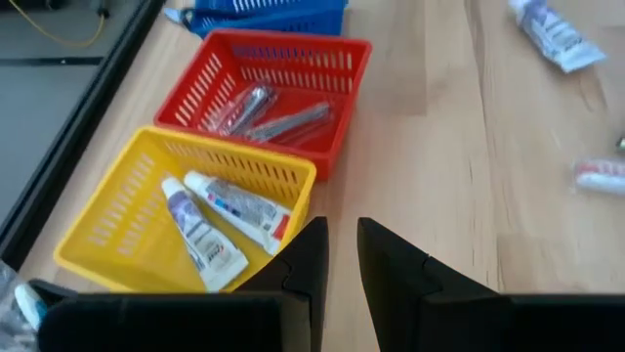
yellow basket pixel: (117, 229)
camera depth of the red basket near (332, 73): 281 millimetres
